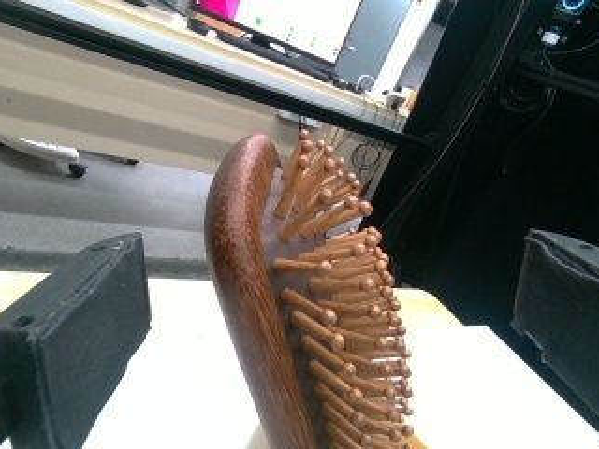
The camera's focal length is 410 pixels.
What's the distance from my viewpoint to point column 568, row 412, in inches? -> 17.2 in
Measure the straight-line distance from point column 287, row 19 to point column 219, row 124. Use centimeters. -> 54.1 cm
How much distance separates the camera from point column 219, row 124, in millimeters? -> 1323 mm
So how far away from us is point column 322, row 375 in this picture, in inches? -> 3.3 in
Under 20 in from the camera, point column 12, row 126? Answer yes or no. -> no
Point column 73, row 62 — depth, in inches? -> 41.8 in
